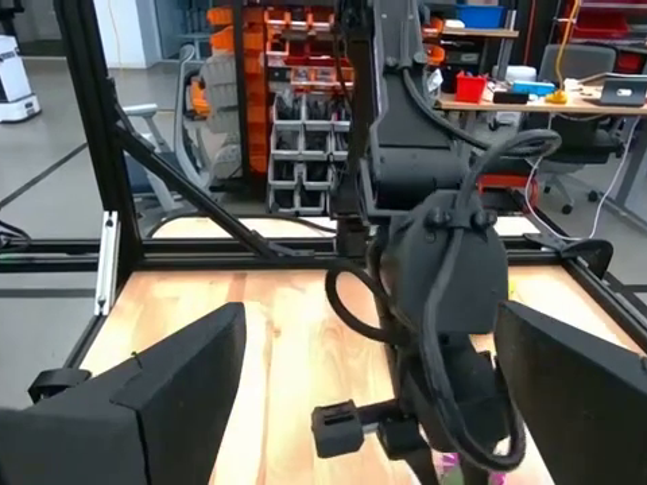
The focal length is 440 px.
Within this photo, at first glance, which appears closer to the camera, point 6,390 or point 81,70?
point 81,70

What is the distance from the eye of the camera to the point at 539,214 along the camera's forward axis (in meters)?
2.768

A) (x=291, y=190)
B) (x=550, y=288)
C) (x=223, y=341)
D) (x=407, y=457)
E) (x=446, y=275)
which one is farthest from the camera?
(x=291, y=190)

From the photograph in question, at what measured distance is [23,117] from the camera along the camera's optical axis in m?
4.032

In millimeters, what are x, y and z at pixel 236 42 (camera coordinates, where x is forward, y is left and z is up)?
(2275, 452, 1041)

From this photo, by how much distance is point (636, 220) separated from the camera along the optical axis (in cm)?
267.5

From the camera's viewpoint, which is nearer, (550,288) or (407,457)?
(407,457)

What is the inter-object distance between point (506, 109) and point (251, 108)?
1330 mm

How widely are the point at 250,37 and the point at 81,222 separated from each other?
140.7 cm

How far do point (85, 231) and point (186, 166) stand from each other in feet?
2.218

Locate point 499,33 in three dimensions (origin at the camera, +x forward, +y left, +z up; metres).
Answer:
(3.612, -1.463, 1.742)

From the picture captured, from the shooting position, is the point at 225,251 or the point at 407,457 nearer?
the point at 407,457

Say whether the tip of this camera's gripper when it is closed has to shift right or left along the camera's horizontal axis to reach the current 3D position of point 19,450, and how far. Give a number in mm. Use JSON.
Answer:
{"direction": "left", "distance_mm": 39}

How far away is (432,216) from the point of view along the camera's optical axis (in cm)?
23.0

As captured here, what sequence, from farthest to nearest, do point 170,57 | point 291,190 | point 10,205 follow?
1. point 170,57
2. point 10,205
3. point 291,190

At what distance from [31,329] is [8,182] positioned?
66.93 inches

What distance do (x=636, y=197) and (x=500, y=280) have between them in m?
3.267

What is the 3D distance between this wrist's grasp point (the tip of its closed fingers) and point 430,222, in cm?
13.2

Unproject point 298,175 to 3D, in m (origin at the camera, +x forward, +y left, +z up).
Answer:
(2.234, 0.126, 0.339)

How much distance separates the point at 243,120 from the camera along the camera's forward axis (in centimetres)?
243.8

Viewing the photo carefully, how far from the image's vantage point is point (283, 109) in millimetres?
2219

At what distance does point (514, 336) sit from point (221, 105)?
2.620m

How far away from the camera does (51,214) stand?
8.448ft

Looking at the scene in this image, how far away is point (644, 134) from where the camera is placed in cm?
259.7

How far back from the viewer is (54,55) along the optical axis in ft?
16.804

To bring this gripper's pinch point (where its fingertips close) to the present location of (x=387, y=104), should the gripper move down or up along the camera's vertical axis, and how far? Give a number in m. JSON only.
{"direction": "up", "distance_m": 0.124}

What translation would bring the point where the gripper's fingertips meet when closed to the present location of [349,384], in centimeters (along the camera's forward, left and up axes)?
(40.1, -2.0, -14.7)
